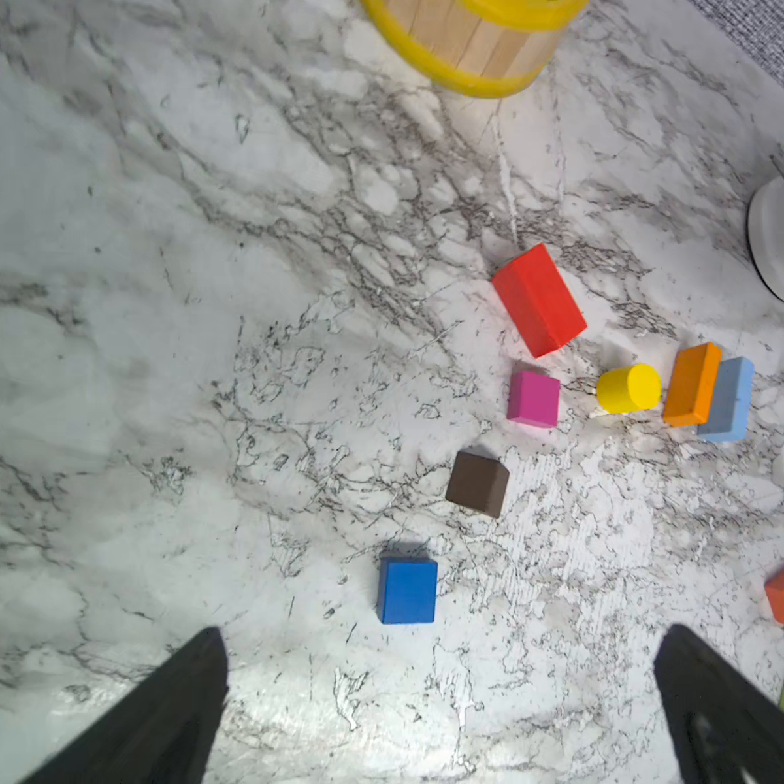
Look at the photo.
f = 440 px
> Would nudging the brown block at (480,477) leftward in the camera's view give it more room from the narrow orange block at (693,377)?
yes
> To push the narrow orange block at (693,377) aside, should the gripper travel along the left or right part of the frame?
right
